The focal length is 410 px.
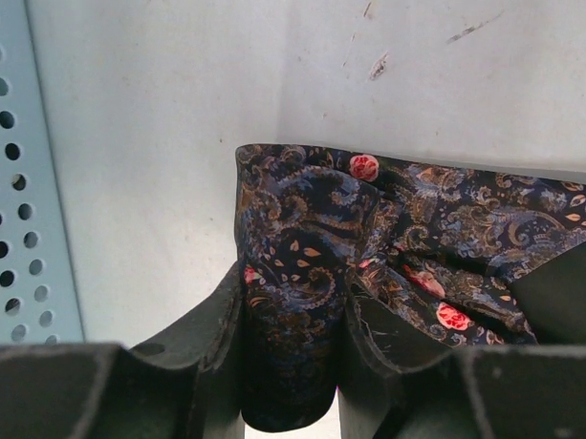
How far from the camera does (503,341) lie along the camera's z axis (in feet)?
0.489

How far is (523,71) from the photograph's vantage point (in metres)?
0.135

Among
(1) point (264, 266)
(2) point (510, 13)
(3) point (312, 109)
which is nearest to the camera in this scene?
(1) point (264, 266)

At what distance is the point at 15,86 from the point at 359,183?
18.6 cm

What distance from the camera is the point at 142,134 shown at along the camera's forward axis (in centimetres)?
19.8

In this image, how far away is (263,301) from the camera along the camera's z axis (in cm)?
10.2

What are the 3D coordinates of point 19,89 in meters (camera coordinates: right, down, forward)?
(-0.132, -0.063, 0.200)

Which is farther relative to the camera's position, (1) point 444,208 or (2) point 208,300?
(1) point 444,208

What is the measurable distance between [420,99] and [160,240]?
0.462 ft

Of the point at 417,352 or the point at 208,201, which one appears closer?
the point at 417,352

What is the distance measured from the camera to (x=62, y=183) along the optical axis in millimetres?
226

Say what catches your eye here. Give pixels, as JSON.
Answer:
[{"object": "tie", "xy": [430, 232]}]

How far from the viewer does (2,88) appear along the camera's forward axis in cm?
19.6

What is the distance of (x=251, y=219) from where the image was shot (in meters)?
0.107

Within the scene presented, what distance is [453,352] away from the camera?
3.5 cm

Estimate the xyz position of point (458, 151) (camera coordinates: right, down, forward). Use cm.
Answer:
(6.0, -2.5, 14.8)

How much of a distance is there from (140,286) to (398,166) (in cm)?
15.2

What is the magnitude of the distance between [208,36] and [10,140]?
10.9 centimetres
